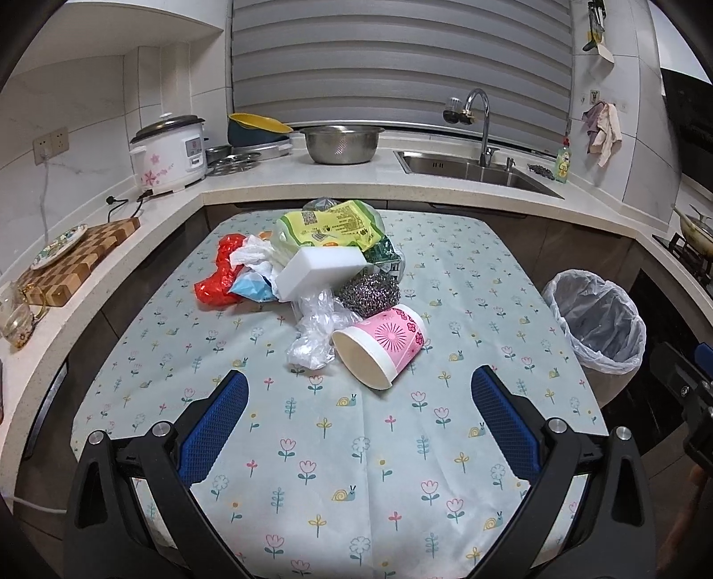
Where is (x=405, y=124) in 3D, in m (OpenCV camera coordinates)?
(0.211, -0.726, 1.042)

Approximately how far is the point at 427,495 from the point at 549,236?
815 mm

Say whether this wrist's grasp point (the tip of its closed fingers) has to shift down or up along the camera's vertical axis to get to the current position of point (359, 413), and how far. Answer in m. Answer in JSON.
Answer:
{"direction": "down", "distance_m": 0.086}

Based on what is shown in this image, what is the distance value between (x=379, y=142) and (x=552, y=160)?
923mm

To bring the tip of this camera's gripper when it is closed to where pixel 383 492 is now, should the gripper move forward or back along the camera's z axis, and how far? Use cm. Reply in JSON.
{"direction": "forward", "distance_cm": 5.3}

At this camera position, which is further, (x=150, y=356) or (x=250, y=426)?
(x=150, y=356)

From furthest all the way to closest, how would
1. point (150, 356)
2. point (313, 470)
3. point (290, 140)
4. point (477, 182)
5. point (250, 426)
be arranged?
point (290, 140)
point (477, 182)
point (150, 356)
point (250, 426)
point (313, 470)

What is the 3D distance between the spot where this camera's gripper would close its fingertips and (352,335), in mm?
134

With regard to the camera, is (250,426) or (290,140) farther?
(290,140)

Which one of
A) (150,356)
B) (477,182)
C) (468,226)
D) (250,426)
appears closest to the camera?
(250,426)

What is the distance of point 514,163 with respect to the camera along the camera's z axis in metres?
1.000

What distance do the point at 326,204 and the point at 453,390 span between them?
403 mm

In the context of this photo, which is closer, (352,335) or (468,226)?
(352,335)

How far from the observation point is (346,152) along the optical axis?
2.480ft

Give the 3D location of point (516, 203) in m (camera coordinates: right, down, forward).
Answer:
(0.429, -0.231, 0.628)

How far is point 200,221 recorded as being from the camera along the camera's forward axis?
651 mm

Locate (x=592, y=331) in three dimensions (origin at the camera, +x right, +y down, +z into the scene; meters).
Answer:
(0.548, 0.099, 0.461)

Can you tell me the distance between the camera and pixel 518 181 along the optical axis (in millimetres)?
953

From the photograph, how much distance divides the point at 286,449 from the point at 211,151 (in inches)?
43.40

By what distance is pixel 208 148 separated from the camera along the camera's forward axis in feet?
3.264

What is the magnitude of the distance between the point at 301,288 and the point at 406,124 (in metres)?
1.066

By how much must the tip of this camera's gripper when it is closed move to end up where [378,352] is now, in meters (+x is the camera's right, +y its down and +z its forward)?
(0.020, 0.025, 0.122)

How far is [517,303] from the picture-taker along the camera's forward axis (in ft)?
1.237

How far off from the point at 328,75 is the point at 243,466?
1.287 meters

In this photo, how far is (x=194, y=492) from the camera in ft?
0.540

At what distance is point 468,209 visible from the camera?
65.5cm

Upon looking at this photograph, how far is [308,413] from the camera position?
0.813 feet
